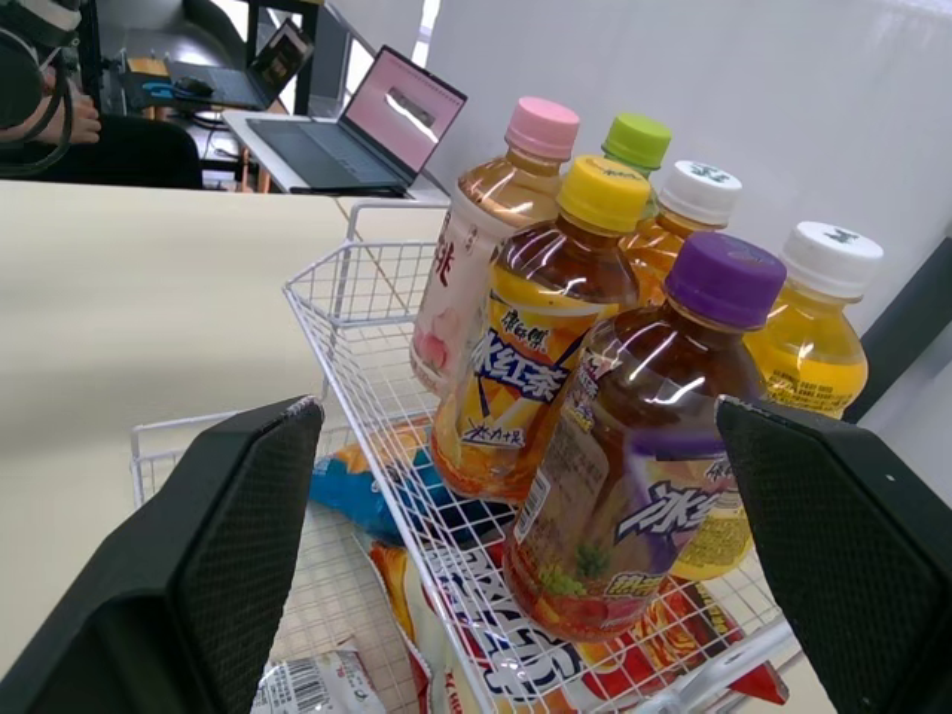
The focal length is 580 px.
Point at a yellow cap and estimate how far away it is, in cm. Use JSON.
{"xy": [603, 192], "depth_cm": 19.8}
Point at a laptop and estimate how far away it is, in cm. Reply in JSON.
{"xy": [372, 152], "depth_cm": 120.4}
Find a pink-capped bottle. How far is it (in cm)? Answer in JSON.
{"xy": [507, 194], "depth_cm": 26.1}
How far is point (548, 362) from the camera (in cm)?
21.6
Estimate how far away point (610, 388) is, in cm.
17.4
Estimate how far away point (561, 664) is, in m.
0.271
